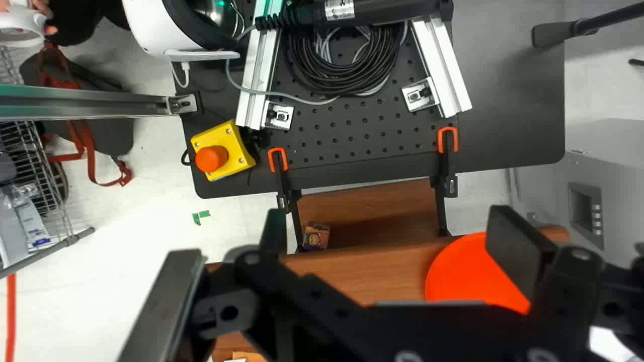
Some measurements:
Measured from the camera, the closer of the surface at <102, 303> and the surface at <312, 151> is the surface at <312, 151>.
In this image, the depth of the surface at <126, 255> is roughly 151 cm.
In the comparison between the surface at <446, 44> and the surface at <484, 198>, the closer to the camera is the surface at <446, 44>.
